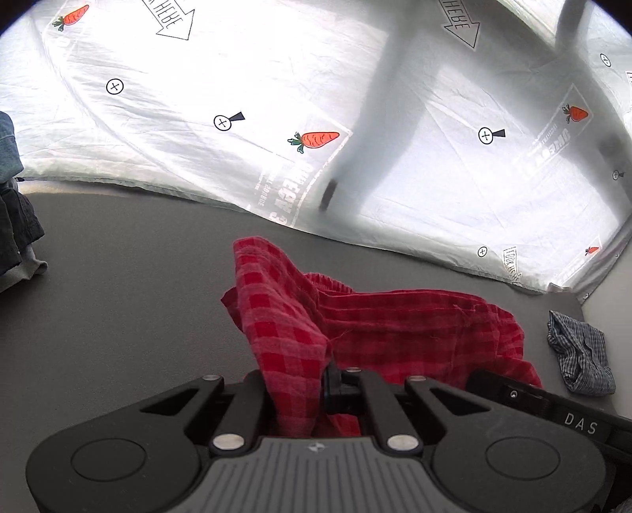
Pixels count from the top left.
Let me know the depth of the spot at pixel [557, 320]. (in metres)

around 0.54 metres

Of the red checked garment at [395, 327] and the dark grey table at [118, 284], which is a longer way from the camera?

the dark grey table

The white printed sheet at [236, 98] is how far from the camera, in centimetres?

around 35 centimetres

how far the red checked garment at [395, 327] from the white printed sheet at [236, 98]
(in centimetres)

around 38 centimetres

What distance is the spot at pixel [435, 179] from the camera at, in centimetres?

around 45 centimetres

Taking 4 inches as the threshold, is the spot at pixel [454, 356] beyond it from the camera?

yes

